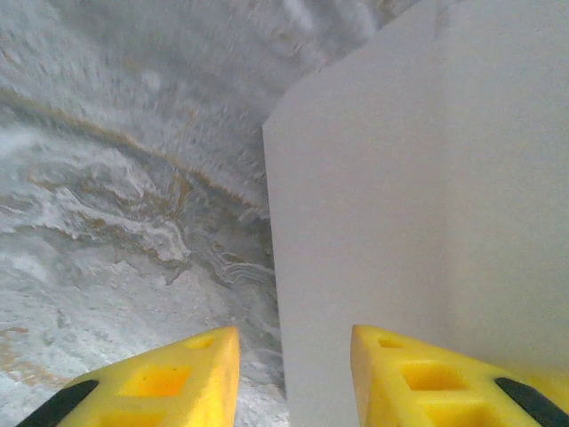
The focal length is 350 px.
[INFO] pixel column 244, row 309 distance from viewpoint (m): 0.230
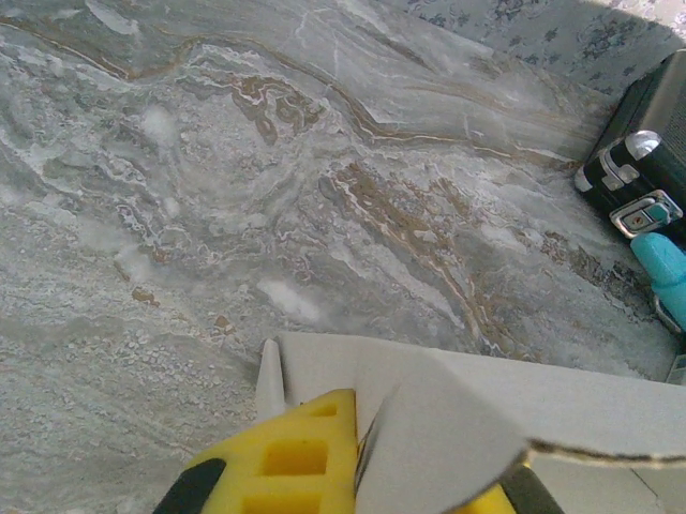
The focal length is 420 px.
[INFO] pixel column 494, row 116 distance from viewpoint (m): 0.336
